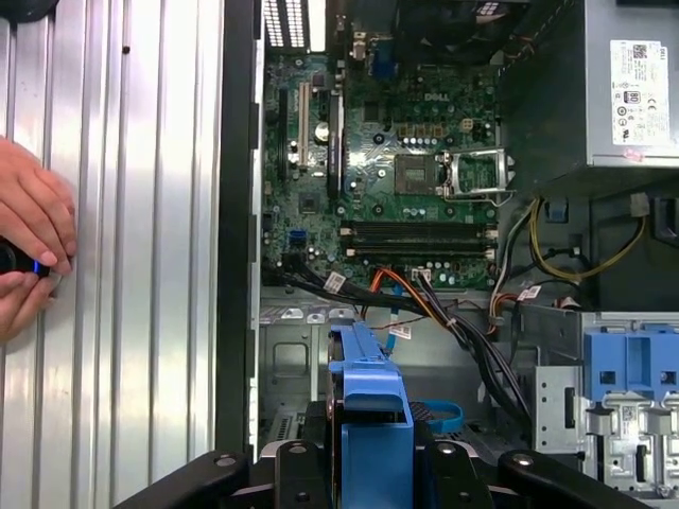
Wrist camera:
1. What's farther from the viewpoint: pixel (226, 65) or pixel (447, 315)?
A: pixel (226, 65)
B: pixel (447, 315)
B: pixel (447, 315)
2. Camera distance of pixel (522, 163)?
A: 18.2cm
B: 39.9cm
B: 39.9cm
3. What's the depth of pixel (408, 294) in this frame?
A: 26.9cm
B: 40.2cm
B: 40.2cm
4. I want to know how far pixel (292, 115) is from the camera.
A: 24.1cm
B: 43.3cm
B: 43.3cm
